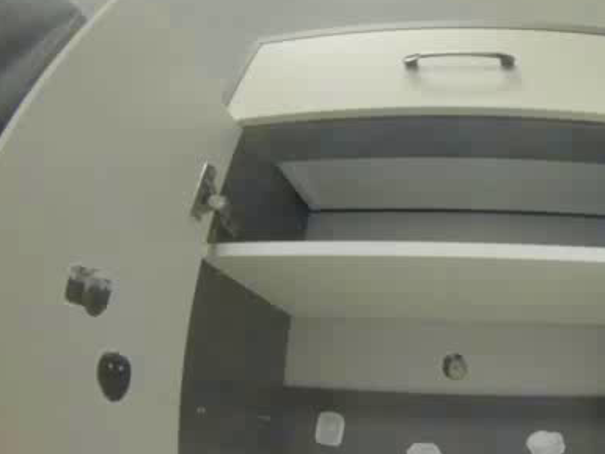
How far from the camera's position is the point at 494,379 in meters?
0.602

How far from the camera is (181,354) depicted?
458 millimetres

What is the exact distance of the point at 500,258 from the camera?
0.420 meters

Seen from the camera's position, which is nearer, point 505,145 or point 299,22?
point 505,145

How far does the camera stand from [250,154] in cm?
61.8

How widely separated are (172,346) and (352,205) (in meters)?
0.413

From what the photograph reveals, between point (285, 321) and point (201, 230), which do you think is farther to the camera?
point (285, 321)

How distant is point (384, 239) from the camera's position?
76.0cm

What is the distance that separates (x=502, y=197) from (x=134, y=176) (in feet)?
1.597

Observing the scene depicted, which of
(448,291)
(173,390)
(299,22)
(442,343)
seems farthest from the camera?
(299,22)

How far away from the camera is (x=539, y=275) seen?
0.444m

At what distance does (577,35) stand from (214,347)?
1.890ft

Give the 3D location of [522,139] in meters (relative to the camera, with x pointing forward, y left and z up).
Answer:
(0.512, -0.230, 0.116)

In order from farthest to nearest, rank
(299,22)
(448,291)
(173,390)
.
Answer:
(299,22)
(448,291)
(173,390)

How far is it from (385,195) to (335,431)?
379 millimetres

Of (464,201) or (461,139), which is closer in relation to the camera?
(461,139)

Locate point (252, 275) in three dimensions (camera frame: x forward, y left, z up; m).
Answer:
(0.581, 0.059, -0.059)

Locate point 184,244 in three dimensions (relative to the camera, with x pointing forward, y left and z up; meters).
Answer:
(0.478, 0.115, -0.013)

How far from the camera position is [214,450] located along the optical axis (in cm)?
50.6

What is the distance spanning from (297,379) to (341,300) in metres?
0.167

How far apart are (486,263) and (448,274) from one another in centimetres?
5.5

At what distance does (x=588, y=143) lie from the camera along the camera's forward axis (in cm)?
48.4

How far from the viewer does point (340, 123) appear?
0.556 meters
